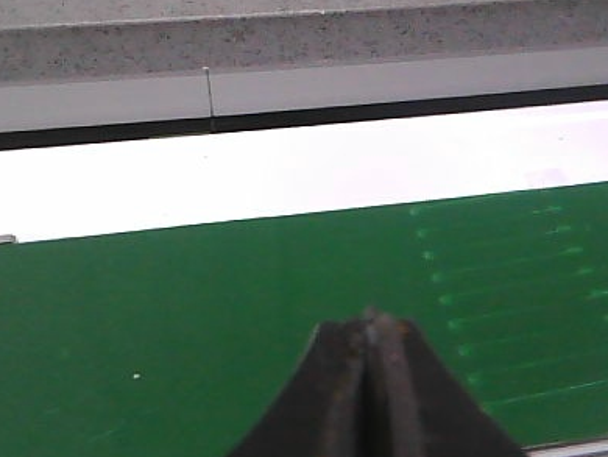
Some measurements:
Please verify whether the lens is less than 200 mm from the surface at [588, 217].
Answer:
No
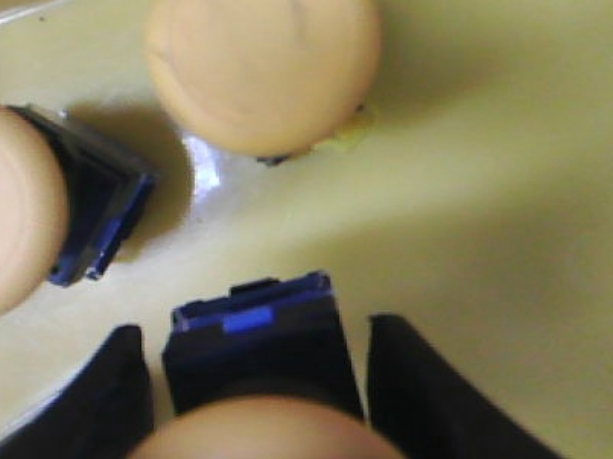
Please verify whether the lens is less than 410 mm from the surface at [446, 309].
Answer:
Yes
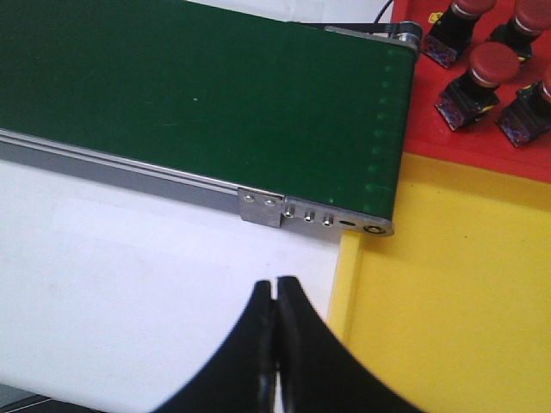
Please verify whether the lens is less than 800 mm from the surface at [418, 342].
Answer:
Yes
